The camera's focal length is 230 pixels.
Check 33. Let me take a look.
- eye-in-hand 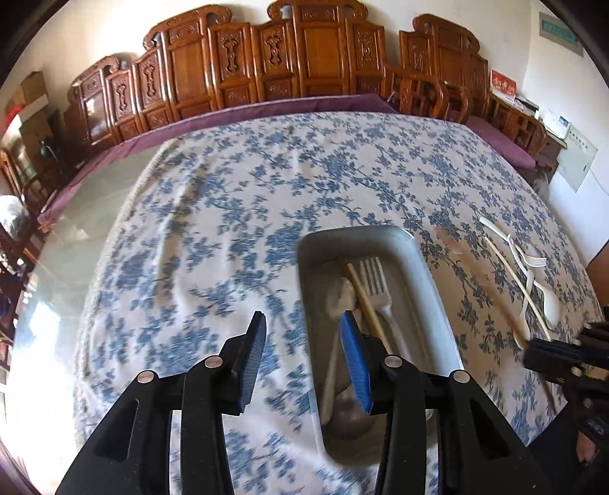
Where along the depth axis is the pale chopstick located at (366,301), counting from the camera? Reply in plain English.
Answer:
The distance from the camera to the pale chopstick located at (366,301) is 0.232 m.
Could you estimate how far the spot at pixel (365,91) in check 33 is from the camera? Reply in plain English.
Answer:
The z-distance from the camera to the spot at pixel (365,91) in check 33 is 1.002 m.
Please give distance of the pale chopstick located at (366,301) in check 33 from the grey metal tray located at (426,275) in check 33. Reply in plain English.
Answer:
The estimated distance from the grey metal tray located at (426,275) in check 33 to the pale chopstick located at (366,301) in check 33 is 0.068 m.
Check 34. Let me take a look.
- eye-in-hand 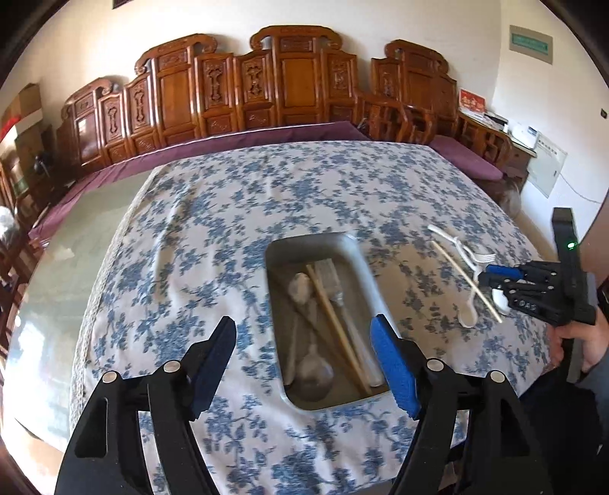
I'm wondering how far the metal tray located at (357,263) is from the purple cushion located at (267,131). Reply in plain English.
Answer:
The distance from the purple cushion located at (267,131) to the metal tray located at (357,263) is 1.064 m.
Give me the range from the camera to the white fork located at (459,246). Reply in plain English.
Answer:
The camera depth at the white fork located at (459,246) is 0.362 m.
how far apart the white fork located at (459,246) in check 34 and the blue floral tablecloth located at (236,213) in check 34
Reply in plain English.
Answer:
The distance from the white fork located at (459,246) in check 34 to the blue floral tablecloth located at (236,213) in check 34 is 0.420 m.
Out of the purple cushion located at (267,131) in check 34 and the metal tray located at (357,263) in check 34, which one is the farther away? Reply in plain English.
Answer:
Between the purple cushion located at (267,131) in check 34 and the metal tray located at (357,263) in check 34, the one lying at greater depth is the purple cushion.
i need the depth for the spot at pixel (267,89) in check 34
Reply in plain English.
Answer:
Looking through the camera, the spot at pixel (267,89) in check 34 is about 1.038 m away.
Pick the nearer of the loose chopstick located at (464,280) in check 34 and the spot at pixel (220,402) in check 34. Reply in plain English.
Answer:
Looking at the loose chopstick located at (464,280) in check 34 and the spot at pixel (220,402) in check 34, the camera sits closer to the spot at pixel (220,402) in check 34.
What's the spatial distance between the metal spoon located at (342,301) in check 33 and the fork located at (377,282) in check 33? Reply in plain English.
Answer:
From the metal spoon located at (342,301) in check 33 to the fork located at (377,282) in check 33 it is 0.044 m.
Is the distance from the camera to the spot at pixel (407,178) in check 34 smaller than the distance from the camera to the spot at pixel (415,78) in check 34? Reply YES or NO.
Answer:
YES
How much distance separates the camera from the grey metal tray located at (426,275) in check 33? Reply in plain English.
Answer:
The distance between the lens and the grey metal tray located at (426,275) in check 33 is 0.197 m.
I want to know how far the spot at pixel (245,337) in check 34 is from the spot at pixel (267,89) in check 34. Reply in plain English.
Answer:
Measured in 3D, the distance from the spot at pixel (245,337) in check 34 to the spot at pixel (267,89) in check 34 is 1.291 m.
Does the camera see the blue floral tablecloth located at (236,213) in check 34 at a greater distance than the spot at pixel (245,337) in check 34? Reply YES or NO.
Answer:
YES
